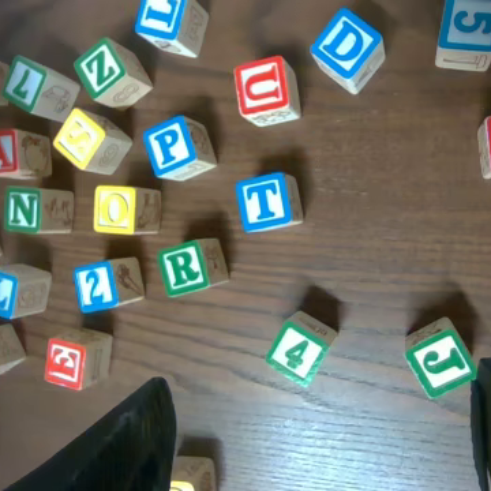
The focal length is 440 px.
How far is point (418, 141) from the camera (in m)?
0.266
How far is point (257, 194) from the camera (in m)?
0.258
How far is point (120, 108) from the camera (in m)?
0.306
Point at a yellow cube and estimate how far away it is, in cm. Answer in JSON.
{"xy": [126, 205], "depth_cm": 27.8}
